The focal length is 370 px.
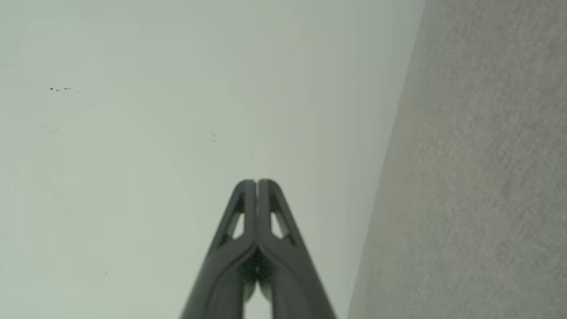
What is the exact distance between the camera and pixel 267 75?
590mm

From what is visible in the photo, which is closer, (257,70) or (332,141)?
(257,70)

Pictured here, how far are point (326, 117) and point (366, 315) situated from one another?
31.7 centimetres

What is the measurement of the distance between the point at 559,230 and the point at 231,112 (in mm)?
510

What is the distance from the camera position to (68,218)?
29.49 inches

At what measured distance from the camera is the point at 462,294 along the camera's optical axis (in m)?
0.259

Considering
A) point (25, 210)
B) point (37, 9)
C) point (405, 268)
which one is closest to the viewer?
point (405, 268)

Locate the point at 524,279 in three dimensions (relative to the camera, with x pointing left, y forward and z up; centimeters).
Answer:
(-12.9, 20.2, -6.4)

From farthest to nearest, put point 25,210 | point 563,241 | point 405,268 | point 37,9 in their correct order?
point 25,210, point 37,9, point 405,268, point 563,241

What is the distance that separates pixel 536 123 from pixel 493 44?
6.3 centimetres

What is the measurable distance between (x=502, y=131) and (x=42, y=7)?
0.604 metres

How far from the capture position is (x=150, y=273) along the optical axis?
33.75 inches

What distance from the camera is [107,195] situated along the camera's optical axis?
0.719 metres

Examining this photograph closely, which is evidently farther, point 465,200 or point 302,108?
point 302,108

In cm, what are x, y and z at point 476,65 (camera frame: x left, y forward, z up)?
(-12.5, 24.9, 6.1)

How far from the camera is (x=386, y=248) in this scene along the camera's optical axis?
1.370 ft

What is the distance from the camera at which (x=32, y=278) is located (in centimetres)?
85.5

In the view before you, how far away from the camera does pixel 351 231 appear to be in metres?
0.797

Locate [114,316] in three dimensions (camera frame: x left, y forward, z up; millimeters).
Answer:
(454, 938, -423)

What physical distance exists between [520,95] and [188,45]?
46.7cm

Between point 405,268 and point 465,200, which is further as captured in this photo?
point 405,268

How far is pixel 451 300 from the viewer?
0.274 meters

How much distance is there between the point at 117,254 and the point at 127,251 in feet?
0.089
